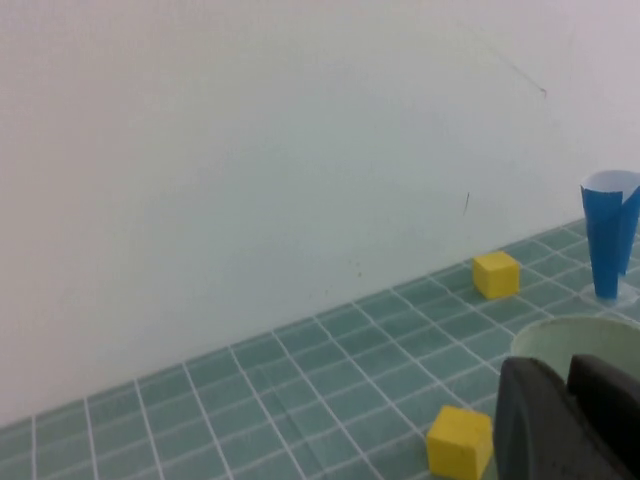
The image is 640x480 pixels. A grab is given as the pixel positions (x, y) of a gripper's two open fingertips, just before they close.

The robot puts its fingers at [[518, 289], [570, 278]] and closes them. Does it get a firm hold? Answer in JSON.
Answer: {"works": false, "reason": "finger_hits_object"}

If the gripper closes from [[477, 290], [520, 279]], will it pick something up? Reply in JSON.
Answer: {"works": true}

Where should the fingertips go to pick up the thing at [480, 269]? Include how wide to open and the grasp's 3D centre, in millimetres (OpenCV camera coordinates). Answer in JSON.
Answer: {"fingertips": [[471, 288], [520, 276]], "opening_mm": 57, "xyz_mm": [187, 39, 656]}

